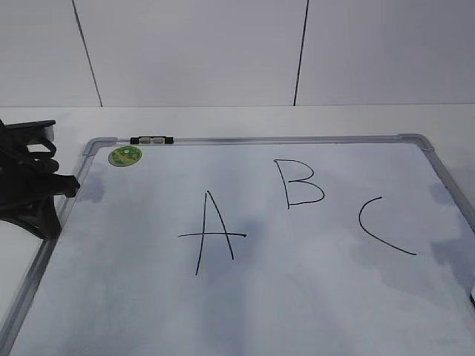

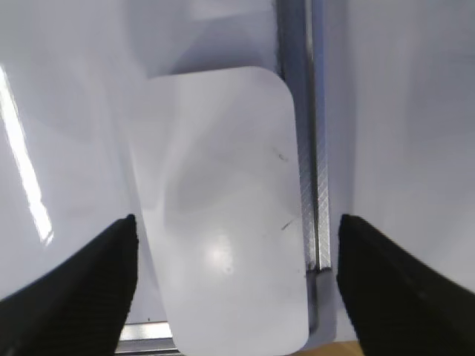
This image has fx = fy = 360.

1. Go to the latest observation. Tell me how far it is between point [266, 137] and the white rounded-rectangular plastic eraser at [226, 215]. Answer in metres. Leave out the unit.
0.033
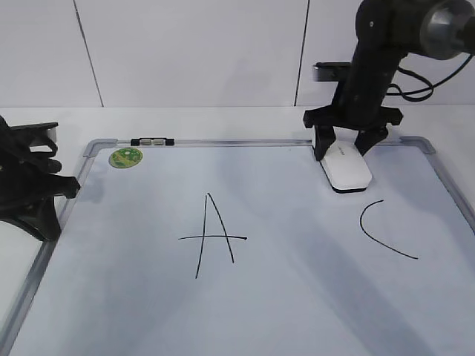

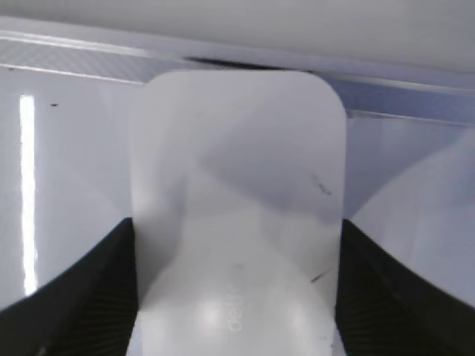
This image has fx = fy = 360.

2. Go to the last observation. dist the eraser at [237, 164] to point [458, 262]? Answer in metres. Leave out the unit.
0.087
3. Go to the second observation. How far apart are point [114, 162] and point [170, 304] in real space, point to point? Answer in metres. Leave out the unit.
0.067
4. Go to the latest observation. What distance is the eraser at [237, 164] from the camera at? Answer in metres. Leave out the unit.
0.100
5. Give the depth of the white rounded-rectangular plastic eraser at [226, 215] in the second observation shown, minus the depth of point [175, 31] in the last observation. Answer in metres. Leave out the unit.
0.031
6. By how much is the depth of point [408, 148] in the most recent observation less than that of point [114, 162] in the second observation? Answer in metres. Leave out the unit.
0.053
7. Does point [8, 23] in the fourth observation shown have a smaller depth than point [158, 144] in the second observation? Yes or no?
Yes
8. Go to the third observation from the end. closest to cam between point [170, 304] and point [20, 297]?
point [20, 297]
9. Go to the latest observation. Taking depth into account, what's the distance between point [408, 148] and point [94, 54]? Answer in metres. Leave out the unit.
0.100
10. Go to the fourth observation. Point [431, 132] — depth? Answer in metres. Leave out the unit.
0.112
